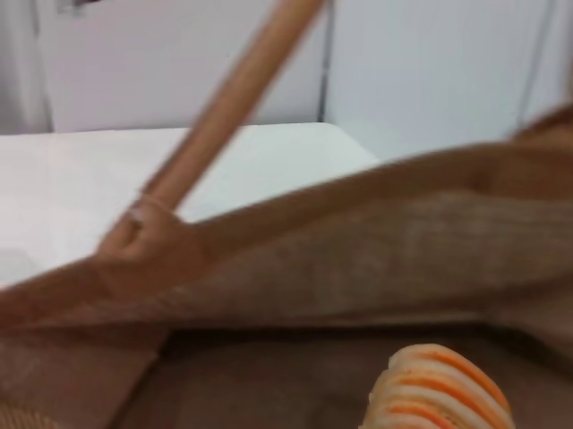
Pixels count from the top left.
- measured distance the surface at (438, 45) to the surface at (12, 29): 19.3 inches
- the surface at (12, 29) camera depth: 25.5 inches
- more remote of the surface at (438, 45) and the surface at (101, 43): The surface at (101, 43)
- sensor-to-surface at (535, 63) distance: 17.5 inches
